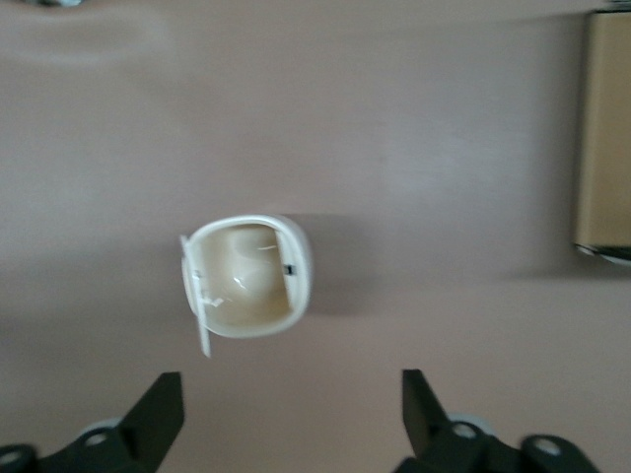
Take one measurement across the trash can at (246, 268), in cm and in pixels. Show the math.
Actual size ≈ 13.3 cm
Edge pixels: (232, 217), (266, 335)
Size in pixels = √((266 − 232)² + (335 − 217)²) = 123 px
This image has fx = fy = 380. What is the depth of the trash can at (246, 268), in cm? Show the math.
Depth = focal length × actual size / size in pixels = 380 × 13.3 / 123 = 41.1 cm
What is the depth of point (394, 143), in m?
0.518
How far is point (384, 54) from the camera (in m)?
0.506
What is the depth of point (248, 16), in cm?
51.2
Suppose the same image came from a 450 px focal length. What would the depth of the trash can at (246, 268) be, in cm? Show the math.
Depth = focal length × actual size / size in pixels = 450 × 13.3 / 123 = 48.7 cm
